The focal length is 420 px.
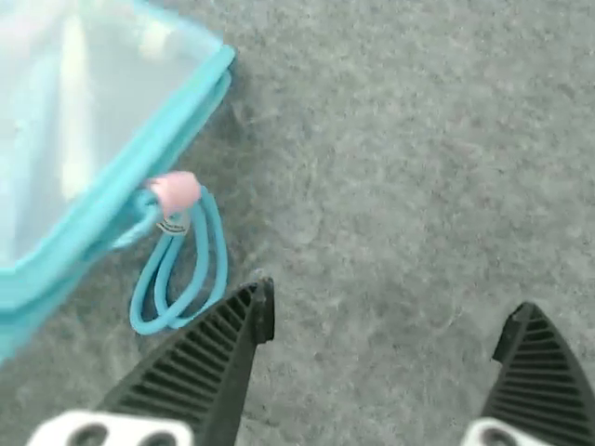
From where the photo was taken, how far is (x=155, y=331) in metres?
0.211

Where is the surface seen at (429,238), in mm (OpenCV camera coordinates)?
(77, 11, 240)

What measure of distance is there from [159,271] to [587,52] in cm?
30.4

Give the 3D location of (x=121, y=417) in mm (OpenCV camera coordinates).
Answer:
(-31, 35, 75)

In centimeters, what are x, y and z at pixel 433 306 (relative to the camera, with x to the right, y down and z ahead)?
(7.7, 4.8, 23.1)

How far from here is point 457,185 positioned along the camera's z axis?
0.819ft

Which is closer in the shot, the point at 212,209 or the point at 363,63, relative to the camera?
the point at 212,209

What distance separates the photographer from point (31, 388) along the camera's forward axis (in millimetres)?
204

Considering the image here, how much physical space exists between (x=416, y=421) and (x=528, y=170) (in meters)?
0.159

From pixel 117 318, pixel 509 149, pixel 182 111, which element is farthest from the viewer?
pixel 509 149

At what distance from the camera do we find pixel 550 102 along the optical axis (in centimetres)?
26.7

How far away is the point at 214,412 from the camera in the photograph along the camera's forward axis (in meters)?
0.083

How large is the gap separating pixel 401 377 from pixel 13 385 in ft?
0.632

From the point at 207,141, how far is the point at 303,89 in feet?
0.217

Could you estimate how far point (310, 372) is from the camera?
217 millimetres

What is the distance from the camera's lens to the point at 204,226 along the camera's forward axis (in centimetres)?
22.3

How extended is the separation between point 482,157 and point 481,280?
0.074 metres

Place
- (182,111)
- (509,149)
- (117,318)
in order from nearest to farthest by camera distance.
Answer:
(182,111) < (117,318) < (509,149)

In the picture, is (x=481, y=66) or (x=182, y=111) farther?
(x=481, y=66)

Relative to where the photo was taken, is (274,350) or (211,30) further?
(211,30)

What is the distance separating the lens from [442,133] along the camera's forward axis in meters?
0.257

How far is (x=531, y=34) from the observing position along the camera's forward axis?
0.278m

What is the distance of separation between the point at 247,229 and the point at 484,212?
0.138 metres
